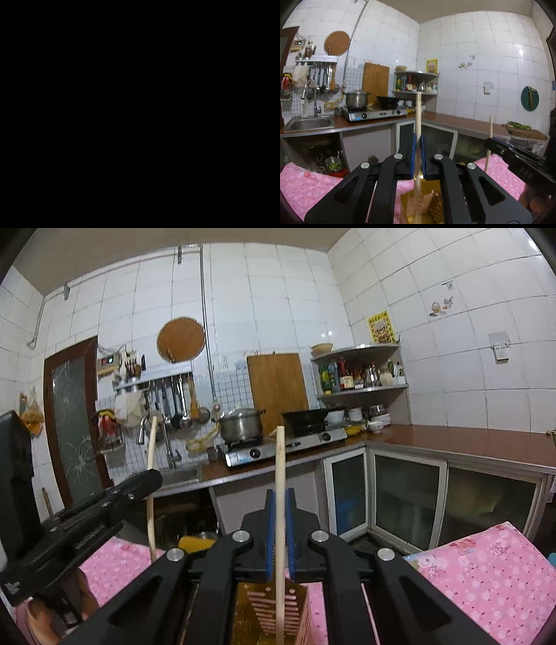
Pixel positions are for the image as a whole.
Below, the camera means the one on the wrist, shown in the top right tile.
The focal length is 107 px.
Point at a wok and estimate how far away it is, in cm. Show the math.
Position in the image: (388, 101)
Edge pixels: (377, 100), (397, 101)
Apparent size = sqrt((397 - 377)^2 + (101 - 100)^2) = 20 px
Real size ≈ 24.4 cm
Depth = focal length * real size / apparent size = 107 * 24.4 / 20 = 130.5 cm
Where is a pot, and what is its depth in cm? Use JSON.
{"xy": [357, 99], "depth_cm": 90.1}
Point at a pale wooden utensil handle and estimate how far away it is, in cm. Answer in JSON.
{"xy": [418, 110], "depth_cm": 14.0}
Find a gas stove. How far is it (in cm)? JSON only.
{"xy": [375, 114], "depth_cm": 96.2}
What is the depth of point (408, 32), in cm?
170.7
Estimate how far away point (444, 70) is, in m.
1.665
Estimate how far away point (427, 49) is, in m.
1.836
